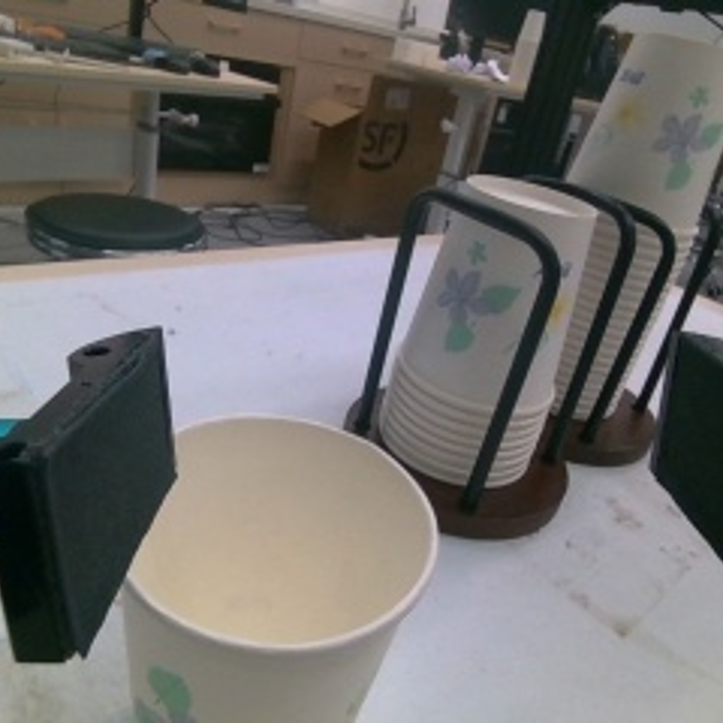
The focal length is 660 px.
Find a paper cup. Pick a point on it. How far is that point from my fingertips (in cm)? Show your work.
Where the fingertips would meet: pixel (411, 404), depth ≈ 11.4 cm
Paper cup: pixel (646, 161), depth ≈ 29.5 cm
Forward = object depth - fingertip depth = 29.5 - 11.4 = 18.1 cm
Right of the fingertips ≈ 12.2 cm
Down from the fingertips ≈ -9.8 cm
Total distance = √(forward² + right² + down²) = √(18.1² + 12.2² + (-9.8)²) = 23.9 cm
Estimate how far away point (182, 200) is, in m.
2.72
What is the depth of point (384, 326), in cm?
28.0
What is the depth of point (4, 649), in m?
0.19
